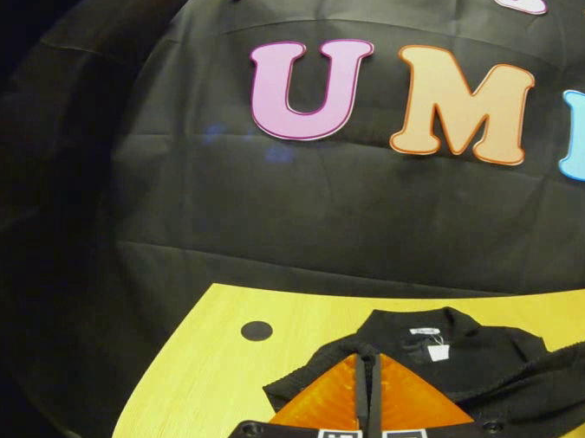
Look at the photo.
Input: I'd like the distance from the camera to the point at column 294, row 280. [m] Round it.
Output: roughly 0.70 m
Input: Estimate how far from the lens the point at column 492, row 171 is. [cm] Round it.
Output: roughly 50 cm
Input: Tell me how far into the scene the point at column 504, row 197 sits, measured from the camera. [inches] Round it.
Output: roughly 20 in
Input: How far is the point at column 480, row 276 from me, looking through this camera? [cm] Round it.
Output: roughly 57 cm
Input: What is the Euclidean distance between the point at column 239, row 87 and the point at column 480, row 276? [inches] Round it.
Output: roughly 33 in
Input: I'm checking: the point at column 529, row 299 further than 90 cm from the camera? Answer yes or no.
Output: no
